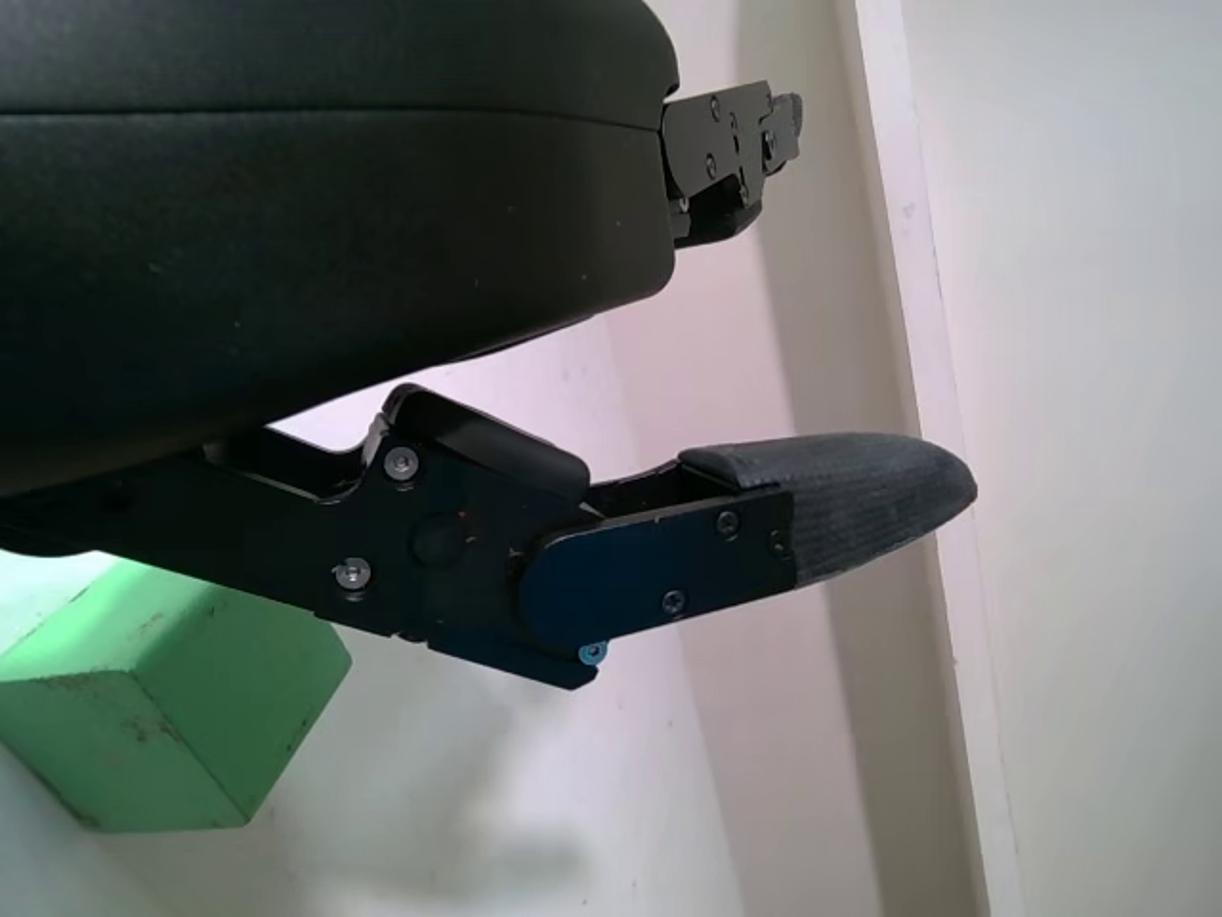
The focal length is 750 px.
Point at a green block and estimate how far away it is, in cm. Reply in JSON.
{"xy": [159, 702], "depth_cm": 13.2}
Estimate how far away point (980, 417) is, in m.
0.514
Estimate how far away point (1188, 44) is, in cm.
45.2
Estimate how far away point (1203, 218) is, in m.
0.465
